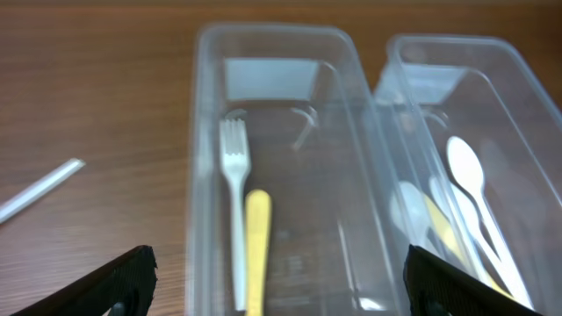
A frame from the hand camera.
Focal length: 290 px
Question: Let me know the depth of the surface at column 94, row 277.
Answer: approx. 70 mm

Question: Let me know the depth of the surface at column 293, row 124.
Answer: approx. 319 mm

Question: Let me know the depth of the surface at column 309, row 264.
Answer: approx. 252 mm

